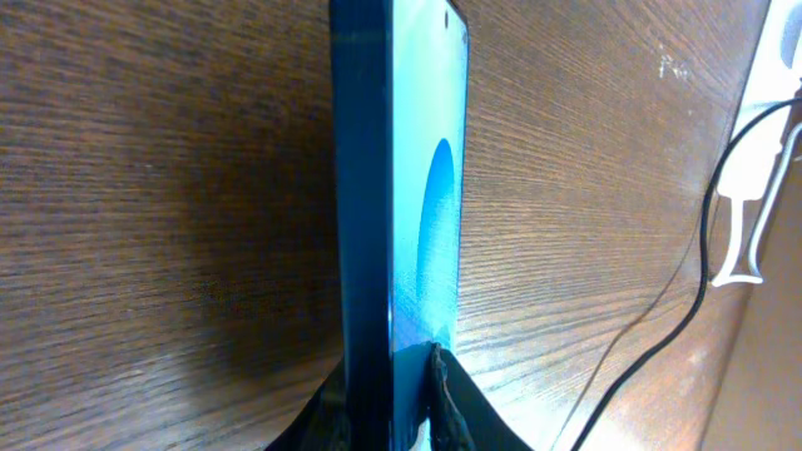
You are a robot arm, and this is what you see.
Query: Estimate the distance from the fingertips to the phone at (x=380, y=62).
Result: around 7.1 cm
